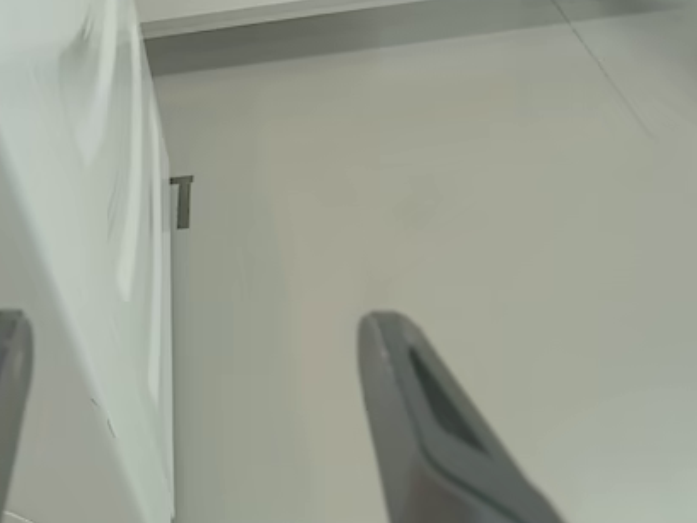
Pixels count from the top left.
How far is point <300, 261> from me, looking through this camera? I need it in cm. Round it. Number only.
74
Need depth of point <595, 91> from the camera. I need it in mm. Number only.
922
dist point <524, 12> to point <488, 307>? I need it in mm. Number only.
507
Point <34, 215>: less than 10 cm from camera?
No.
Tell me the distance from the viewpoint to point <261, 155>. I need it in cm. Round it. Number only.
87
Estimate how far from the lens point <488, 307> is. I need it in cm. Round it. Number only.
69
